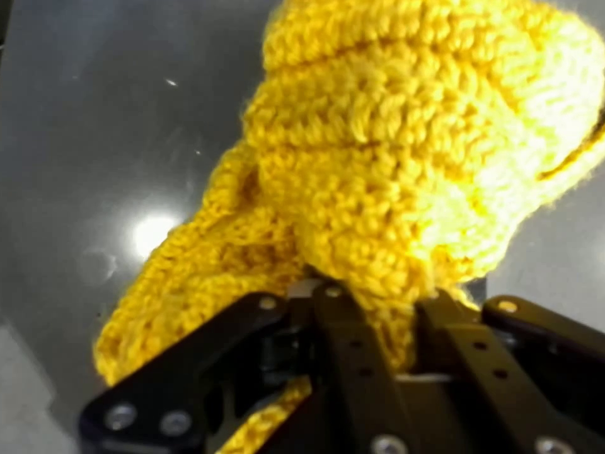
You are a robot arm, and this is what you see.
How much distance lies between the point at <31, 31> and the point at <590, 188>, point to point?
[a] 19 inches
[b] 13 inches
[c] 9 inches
[c] 9 inches
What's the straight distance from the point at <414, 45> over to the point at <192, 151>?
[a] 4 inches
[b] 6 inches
[a] 4 inches
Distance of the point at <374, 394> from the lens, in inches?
3 inches.
